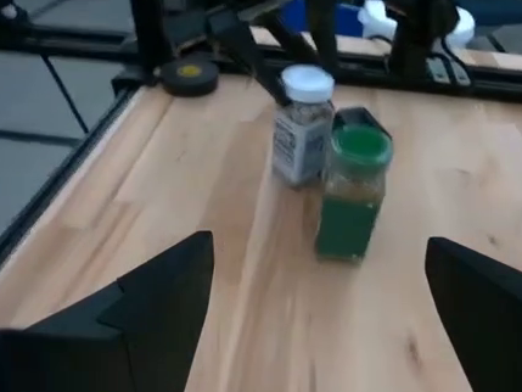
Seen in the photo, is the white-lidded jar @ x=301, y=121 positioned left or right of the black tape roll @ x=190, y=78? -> Right
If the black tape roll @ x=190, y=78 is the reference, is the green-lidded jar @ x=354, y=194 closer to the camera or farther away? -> Closer
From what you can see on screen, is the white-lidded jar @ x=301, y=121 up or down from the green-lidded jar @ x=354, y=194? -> Up
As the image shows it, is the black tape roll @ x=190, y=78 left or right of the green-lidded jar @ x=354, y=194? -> Left
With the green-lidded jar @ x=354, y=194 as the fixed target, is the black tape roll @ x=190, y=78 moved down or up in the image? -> Down
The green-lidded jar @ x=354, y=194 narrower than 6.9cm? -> Yes
